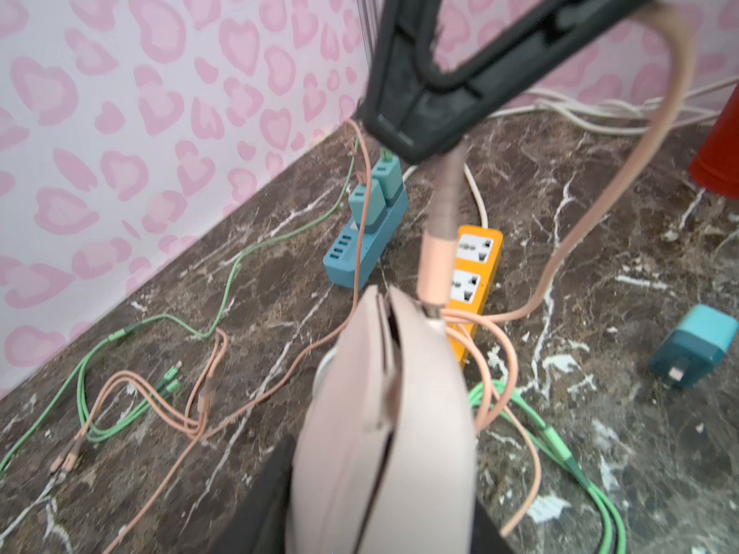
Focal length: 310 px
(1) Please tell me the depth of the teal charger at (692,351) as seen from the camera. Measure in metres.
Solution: 0.216 metres
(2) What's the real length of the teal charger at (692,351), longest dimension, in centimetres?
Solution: 6.2 centimetres
